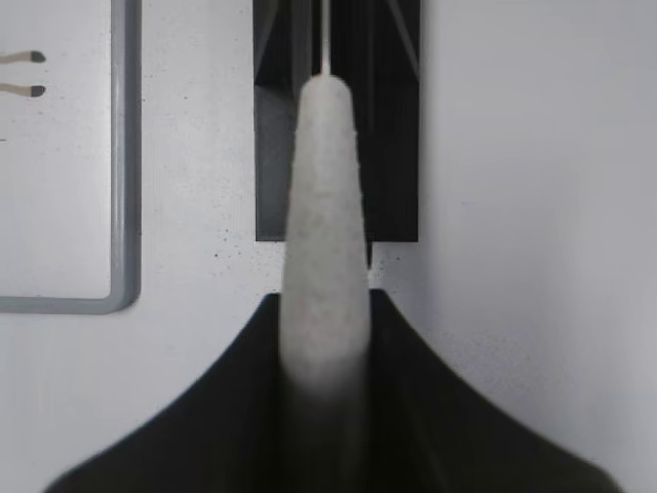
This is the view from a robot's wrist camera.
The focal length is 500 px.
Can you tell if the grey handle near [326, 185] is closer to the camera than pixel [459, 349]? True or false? True.
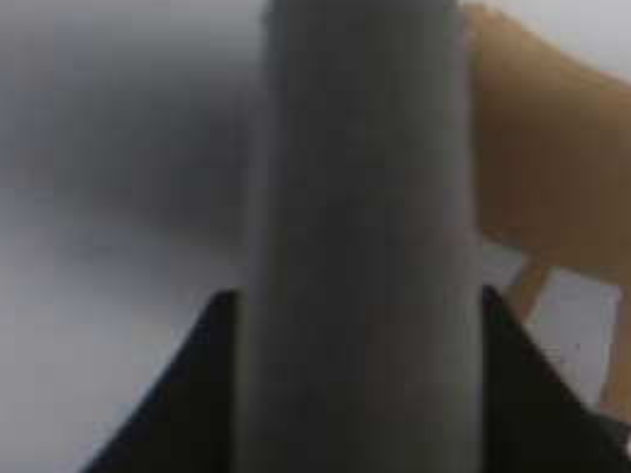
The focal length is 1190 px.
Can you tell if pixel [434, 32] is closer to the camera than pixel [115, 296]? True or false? True.
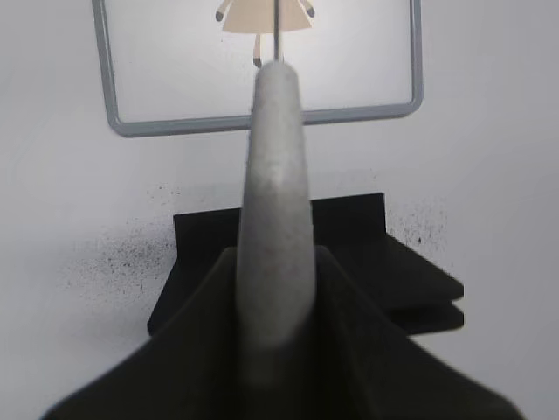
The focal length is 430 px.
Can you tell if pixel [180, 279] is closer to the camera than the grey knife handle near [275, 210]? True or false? False.
